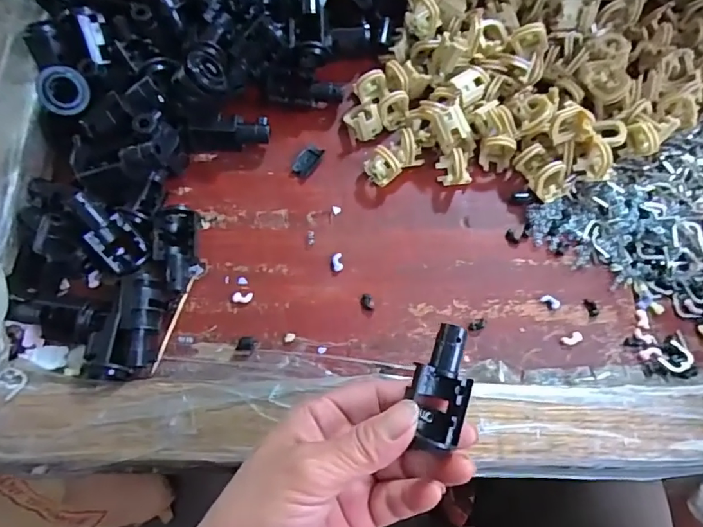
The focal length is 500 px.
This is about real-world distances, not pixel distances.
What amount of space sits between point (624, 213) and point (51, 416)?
0.357m

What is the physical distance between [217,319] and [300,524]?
149 millimetres

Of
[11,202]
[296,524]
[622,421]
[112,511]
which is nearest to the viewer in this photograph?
[296,524]

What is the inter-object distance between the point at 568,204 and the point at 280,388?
217 mm

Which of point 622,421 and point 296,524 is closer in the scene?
point 296,524

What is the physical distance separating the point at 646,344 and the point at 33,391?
35.7cm

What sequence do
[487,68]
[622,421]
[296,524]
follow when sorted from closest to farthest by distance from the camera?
1. [296,524]
2. [622,421]
3. [487,68]

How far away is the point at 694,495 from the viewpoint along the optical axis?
0.537m

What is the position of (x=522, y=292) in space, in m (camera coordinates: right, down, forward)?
(0.108, 0.018, 0.315)

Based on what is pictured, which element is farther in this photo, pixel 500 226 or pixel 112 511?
pixel 112 511

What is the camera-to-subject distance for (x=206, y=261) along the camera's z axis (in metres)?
0.325

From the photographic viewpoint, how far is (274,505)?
0.631 feet

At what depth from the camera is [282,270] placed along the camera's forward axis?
323mm

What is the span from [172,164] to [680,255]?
1.074 feet

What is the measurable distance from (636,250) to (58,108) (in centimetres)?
36.0

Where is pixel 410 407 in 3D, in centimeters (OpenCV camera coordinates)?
(2.4, 5.8, 20.3)

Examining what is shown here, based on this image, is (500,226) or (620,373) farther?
(500,226)

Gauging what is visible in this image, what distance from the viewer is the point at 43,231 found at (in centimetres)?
29.0

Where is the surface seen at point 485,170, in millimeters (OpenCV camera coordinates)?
(92, -64, 342)

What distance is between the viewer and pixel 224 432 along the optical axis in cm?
28.4

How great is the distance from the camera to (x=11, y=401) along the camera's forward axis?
0.282 m

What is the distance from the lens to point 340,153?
34.9cm

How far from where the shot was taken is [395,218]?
1.096 feet
